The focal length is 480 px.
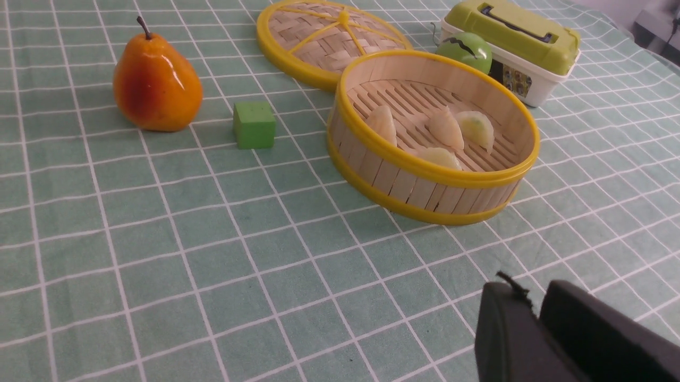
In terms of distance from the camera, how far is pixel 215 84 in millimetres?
556

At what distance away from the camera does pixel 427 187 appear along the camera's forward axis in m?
0.45

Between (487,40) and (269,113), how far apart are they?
0.35 metres

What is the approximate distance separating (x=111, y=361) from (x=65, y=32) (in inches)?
16.48

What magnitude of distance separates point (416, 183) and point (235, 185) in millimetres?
169

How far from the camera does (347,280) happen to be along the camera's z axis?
16.03 inches

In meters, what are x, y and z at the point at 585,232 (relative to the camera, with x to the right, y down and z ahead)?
(0.271, 0.040, 0.539)

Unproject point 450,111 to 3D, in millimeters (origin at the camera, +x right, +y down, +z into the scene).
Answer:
(132, -105, 588)

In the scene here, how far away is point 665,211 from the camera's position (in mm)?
610

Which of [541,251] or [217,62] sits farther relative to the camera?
[217,62]

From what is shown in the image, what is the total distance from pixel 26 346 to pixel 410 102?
0.44 metres

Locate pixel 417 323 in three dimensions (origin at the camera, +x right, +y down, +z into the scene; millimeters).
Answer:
(62, 104, 396)

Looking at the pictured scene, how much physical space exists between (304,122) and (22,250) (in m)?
0.30

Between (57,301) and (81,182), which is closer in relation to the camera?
(57,301)

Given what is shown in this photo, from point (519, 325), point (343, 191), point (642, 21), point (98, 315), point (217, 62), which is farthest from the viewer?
point (642, 21)

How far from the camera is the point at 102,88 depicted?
501 millimetres

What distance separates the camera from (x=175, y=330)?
34.0cm

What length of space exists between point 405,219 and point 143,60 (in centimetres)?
28.2

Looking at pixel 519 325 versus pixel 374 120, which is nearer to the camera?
pixel 519 325

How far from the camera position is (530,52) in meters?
0.65

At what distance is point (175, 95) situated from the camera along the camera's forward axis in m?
0.44

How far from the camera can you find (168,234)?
0.40 meters

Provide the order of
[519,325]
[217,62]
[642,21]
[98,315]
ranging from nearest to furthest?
[519,325] < [98,315] < [217,62] < [642,21]
